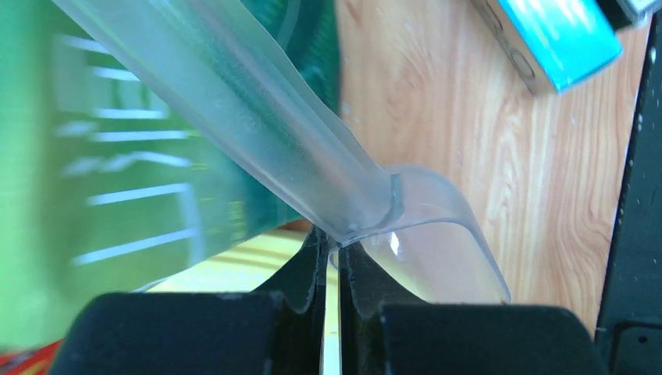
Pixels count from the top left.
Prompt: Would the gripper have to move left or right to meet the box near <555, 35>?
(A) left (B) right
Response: (B)

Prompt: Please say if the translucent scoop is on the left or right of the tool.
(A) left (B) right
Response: (A)

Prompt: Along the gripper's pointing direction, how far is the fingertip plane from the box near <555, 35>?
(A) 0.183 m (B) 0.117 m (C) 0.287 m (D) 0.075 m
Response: (B)

